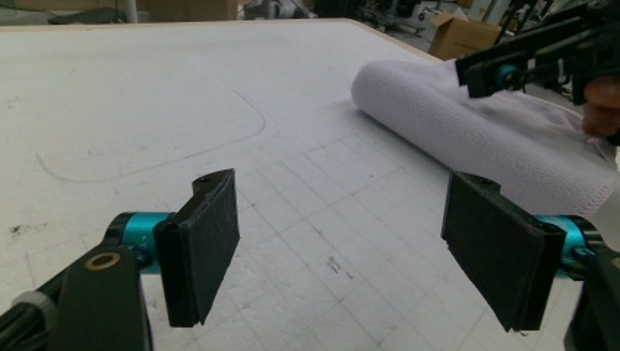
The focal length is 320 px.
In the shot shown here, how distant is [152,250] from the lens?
0.243 ft

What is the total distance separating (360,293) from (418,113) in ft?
0.493

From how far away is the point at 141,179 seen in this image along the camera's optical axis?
0.179 meters

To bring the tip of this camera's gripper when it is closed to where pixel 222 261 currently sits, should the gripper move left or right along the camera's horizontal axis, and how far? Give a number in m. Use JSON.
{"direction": "left", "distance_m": 0.033}

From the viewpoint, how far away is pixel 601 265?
0.061 meters

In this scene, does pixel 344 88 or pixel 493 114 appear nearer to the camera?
pixel 493 114

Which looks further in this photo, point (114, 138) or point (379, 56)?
point (379, 56)

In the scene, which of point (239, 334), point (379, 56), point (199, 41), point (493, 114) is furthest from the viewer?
point (379, 56)

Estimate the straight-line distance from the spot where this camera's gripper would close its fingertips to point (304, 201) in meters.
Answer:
0.081

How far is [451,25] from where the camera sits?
2.437m

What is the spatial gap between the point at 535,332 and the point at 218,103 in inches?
9.97

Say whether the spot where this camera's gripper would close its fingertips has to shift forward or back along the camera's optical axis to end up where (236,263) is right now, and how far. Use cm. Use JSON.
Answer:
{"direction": "forward", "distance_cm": 3.7}

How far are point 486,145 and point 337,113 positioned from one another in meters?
0.123

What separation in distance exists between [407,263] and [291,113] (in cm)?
15.6

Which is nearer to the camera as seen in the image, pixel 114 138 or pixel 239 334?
pixel 239 334

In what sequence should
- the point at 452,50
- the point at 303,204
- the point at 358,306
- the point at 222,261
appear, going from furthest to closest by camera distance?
1. the point at 452,50
2. the point at 303,204
3. the point at 358,306
4. the point at 222,261

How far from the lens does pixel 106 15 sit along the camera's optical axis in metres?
1.881

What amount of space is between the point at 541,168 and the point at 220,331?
8.19 inches

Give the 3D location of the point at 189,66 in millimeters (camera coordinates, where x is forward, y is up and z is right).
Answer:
(299, 103, -114)

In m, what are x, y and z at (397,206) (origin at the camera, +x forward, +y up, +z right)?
(0.205, -0.020, 0.056)

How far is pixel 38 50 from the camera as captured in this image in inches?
10.52

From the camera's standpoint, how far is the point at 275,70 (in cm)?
33.1

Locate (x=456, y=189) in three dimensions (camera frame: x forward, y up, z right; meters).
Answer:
(0.094, -0.004, 0.044)

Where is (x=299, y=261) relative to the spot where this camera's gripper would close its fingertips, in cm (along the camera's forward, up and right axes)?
(4.6, -3.5, -1.5)

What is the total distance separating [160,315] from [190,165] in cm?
9.5

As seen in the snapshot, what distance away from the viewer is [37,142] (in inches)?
7.27

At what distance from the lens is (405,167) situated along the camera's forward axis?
24.2 centimetres
